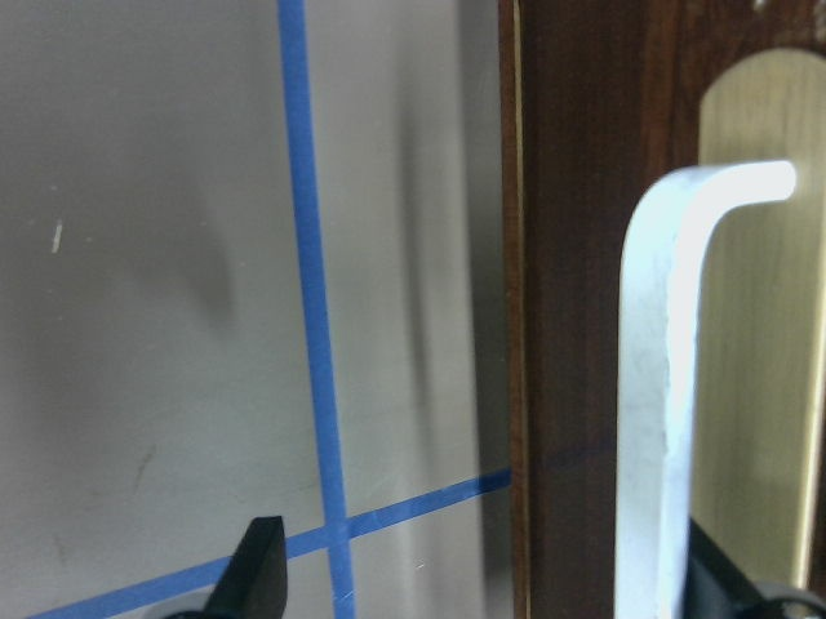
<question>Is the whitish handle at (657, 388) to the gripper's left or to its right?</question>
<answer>right</answer>
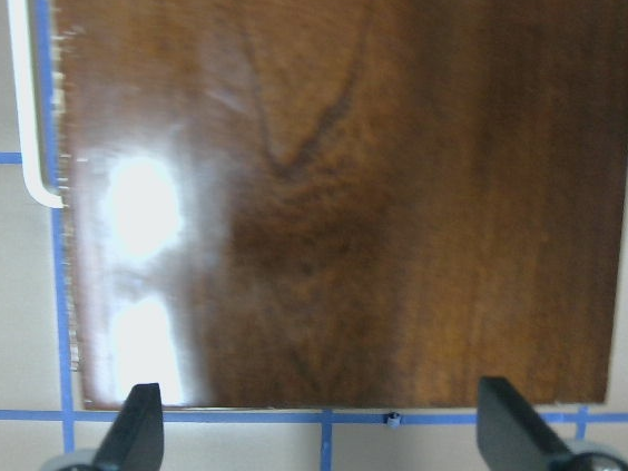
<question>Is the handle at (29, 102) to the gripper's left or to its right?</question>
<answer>left</answer>
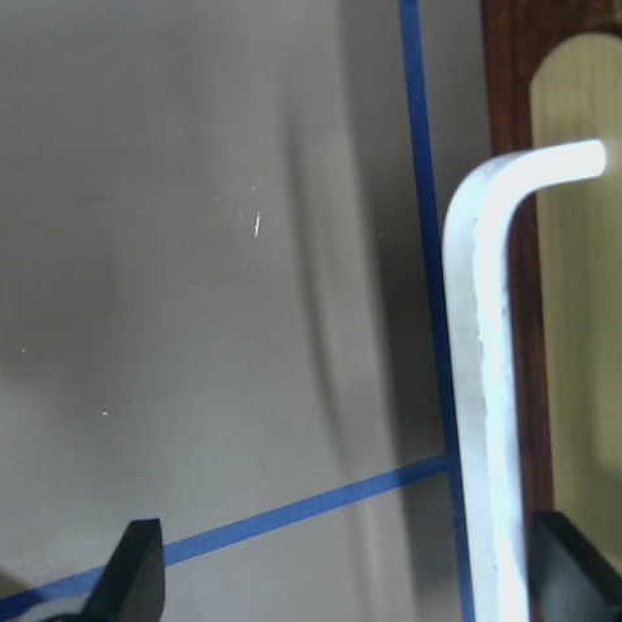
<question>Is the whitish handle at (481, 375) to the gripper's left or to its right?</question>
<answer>right</answer>
